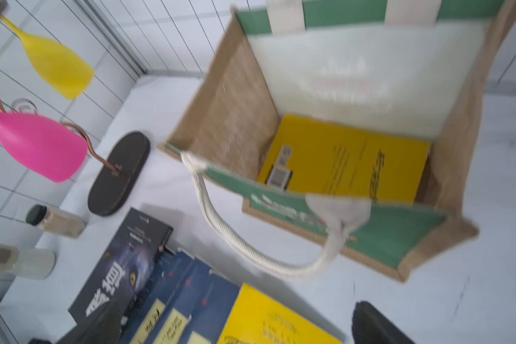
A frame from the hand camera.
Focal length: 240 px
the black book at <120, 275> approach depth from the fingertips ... 0.247 m
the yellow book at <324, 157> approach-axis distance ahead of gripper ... 0.278 m
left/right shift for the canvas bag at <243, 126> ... 0.009 m to the right
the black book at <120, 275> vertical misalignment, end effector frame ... 0.249 m down
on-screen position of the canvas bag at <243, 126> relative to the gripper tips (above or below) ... above
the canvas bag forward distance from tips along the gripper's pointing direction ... 0.271 m
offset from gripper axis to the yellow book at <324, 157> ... 0.133 m to the right / 0.049 m down
